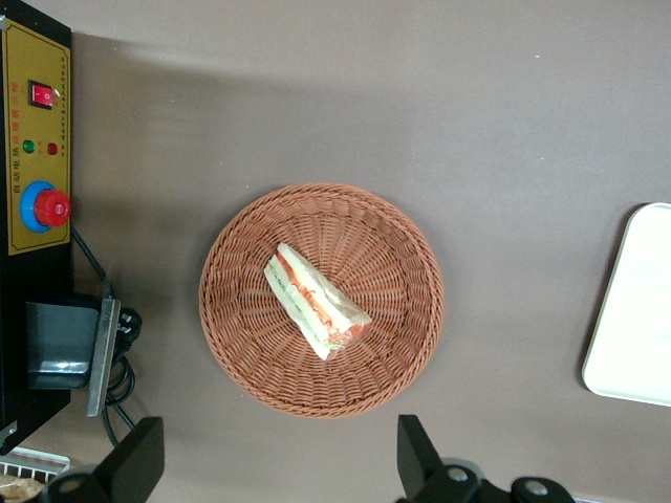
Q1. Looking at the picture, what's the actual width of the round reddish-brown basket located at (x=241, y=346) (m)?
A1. 0.292 meters

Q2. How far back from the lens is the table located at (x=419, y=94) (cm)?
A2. 49.4 centimeters

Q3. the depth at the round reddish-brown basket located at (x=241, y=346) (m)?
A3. 0.526 meters

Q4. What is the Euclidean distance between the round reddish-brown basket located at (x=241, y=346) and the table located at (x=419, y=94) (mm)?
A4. 387 millimeters

